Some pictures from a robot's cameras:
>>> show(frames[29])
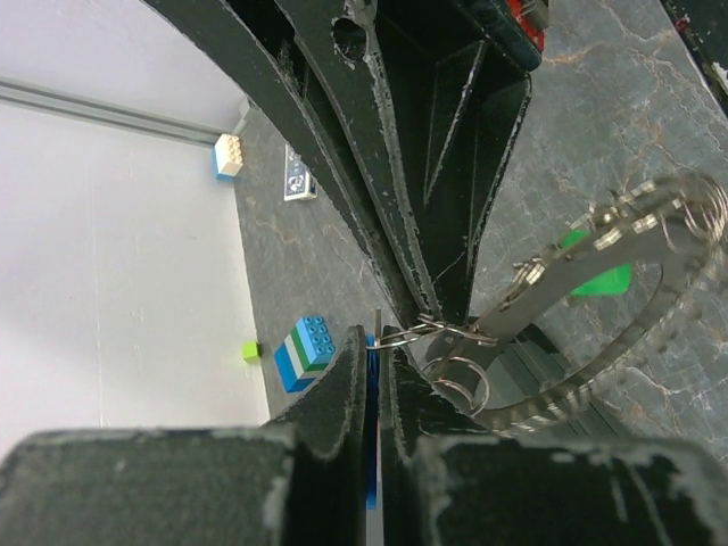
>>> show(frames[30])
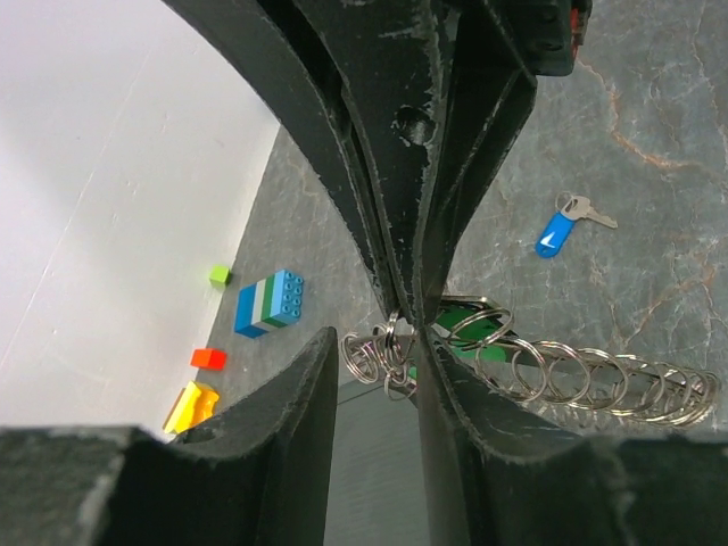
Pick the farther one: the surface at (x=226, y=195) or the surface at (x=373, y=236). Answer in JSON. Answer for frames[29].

{"result": "surface at (x=226, y=195)"}

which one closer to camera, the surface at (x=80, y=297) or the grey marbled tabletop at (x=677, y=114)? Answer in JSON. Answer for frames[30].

{"result": "grey marbled tabletop at (x=677, y=114)"}

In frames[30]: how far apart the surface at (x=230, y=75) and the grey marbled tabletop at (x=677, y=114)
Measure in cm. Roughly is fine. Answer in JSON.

{"result_cm": 71}

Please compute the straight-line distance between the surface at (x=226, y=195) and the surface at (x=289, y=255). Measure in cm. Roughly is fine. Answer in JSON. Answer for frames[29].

{"result_cm": 27}

